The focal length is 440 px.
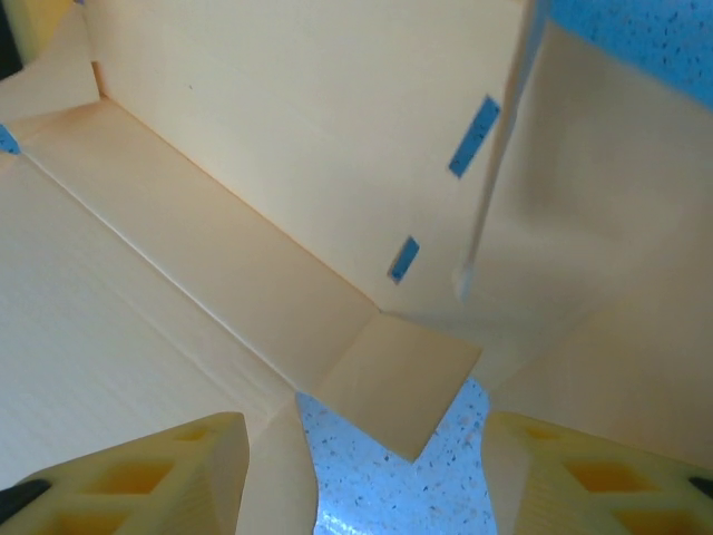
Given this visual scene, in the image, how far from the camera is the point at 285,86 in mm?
117

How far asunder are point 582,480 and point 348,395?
7.1cm

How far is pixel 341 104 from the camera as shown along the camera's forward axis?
10.9cm

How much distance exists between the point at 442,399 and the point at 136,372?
0.313 feet

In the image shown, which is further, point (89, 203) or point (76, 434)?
point (89, 203)

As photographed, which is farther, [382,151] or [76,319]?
[76,319]

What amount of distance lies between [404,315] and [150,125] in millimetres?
120

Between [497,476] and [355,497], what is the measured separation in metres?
0.14

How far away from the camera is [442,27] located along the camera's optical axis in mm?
85

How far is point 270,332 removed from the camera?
0.14 m

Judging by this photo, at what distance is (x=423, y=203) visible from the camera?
0.11m

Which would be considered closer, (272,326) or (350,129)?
(350,129)

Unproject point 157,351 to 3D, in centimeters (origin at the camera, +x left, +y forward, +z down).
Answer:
(6.5, 14.0, 2.6)

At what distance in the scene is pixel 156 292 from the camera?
0.15 meters

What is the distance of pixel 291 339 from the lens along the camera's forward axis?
143mm

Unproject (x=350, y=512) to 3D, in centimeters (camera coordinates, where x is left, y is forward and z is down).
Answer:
(0.4, 20.1, 11.1)

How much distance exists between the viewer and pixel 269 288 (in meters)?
0.15

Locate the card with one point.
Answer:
(476, 136)
